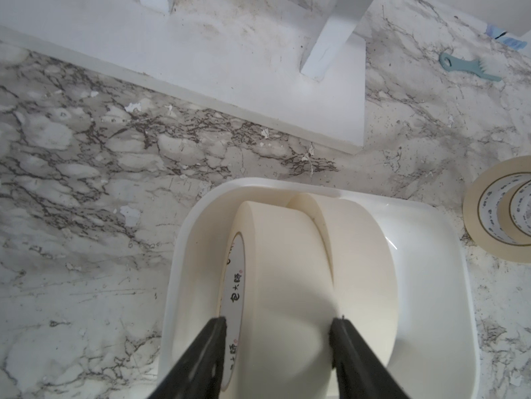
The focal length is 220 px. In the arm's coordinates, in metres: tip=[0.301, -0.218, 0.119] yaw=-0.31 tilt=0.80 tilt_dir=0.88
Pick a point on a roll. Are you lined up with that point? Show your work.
Roll: at (497, 208)
Where the gripper would land if lowered vertically: (277, 329)
Offset right in the picture ≈ 0.322 m
Offset up in the picture ≈ 0.090 m
Picture right, in the arm's axes = (cos(yaw), sin(yaw)) = (cos(-0.31), sin(-0.31)) = (0.952, -0.305)
Picture up, in the arm's axes = (-sin(yaw), cos(yaw)) = (0.305, 0.952)
Move = offset right × picture right + offset up × picture up = 0.322 × (0.952, -0.305) + 0.090 × (0.305, 0.952) = (0.334, -0.013) m
New position = tip + move = (0.301, -0.218) + (0.334, -0.013) = (0.635, -0.231) m
Distance to move = √(0.334² + (-0.013)²) = 0.334 m
Lined up (within 0.02 m)? 0.334 ≥ 0.02, so no
